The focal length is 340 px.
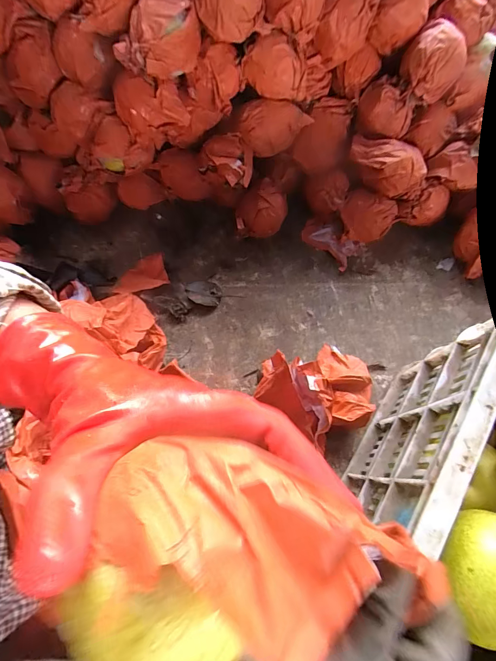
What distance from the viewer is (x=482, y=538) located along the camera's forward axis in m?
0.239

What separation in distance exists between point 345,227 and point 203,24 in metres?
0.361

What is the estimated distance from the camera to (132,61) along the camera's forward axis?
0.456 m

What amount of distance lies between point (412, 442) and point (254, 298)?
0.340 meters

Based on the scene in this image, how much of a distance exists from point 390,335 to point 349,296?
0.096 m

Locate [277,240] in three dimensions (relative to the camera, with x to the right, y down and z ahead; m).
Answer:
(0.057, -0.173, 0.643)

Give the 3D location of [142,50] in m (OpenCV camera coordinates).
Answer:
(-0.138, -0.369, 0.444)

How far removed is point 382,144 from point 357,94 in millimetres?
99

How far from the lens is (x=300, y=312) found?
0.583 meters

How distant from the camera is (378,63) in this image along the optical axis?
538 mm

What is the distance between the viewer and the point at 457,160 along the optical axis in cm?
54.4

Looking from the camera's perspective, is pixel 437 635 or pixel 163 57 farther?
pixel 163 57

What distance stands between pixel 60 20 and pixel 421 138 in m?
0.575

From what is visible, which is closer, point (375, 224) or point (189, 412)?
point (189, 412)

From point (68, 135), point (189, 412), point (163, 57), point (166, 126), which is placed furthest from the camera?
point (68, 135)

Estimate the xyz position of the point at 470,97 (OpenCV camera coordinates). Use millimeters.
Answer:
(355, -372, 538)

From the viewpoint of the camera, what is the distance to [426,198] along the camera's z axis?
1.876 feet

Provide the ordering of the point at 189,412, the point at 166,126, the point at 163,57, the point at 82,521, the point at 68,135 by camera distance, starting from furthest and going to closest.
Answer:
the point at 68,135
the point at 166,126
the point at 163,57
the point at 189,412
the point at 82,521

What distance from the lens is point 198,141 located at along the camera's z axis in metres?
0.574

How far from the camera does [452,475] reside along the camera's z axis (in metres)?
0.236

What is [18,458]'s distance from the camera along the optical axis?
0.393 metres

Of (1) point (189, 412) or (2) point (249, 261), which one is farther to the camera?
(2) point (249, 261)

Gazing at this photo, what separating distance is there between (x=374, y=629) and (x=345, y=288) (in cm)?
51.8
